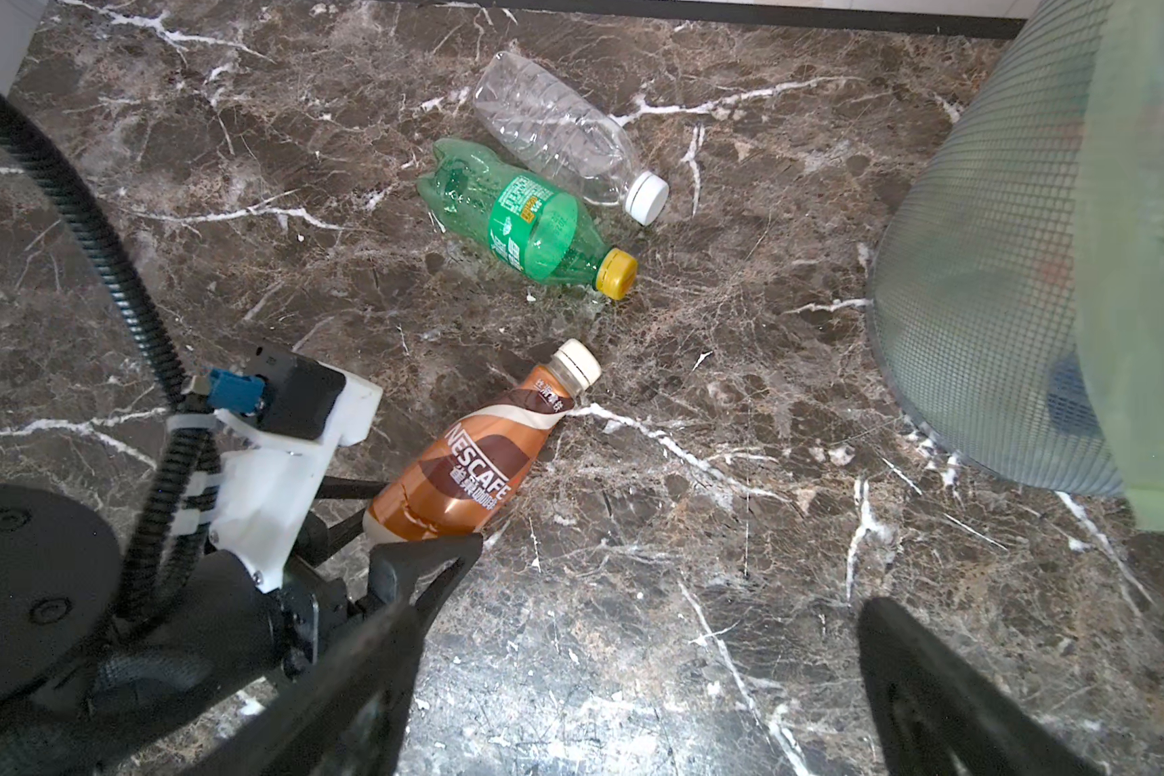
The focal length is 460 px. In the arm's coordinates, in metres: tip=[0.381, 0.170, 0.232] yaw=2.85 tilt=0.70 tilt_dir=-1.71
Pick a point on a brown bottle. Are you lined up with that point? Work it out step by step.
Brown bottle: pixel (461, 479)
Where the gripper would land if it went straight down: (673, 522)
Error right in the image ≈ -0.121 m
Error up in the image ≈ 0.027 m
Image right, in the arm's axes = (cos(yaw), sin(yaw)) = (cos(2.85), sin(2.85)) = (-0.958, 0.287)
Image up, in the arm's axes = (-sin(yaw), cos(yaw)) = (-0.287, -0.958)
Move = error right × image right + error up × image up = -0.121 × (-0.958, 0.287) + 0.027 × (-0.287, -0.958) = (0.108, -0.061) m
New position = tip + move = (0.381, 0.170) + (0.108, -0.061) = (0.489, 0.109) m
Length of the move = √(0.108² + (-0.061)²) = 0.124 m
Lined up (within 0.02 m)? 0.124 ≥ 0.02, so no
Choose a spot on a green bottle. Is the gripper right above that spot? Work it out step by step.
Green bottle: pixel (538, 233)
Where the gripper would land if it went straight down: (673, 522)
Error right in the image ≈ -0.081 m
Error up in the image ≈ 0.171 m
Image right, in the arm's axes = (cos(yaw), sin(yaw)) = (cos(2.85), sin(2.85)) = (-0.958, 0.287)
Image up, in the arm's axes = (-sin(yaw), cos(yaw)) = (-0.287, -0.958)
Move = error right × image right + error up × image up = -0.081 × (-0.958, 0.287) + 0.171 × (-0.287, -0.958) = (0.029, -0.187) m
New position = tip + move = (0.381, 0.170) + (0.029, -0.187) = (0.410, -0.017) m
Length of the move = √(0.029² + (-0.187)²) = 0.189 m
Lined up (within 0.02 m)? 0.189 ≥ 0.02, so no
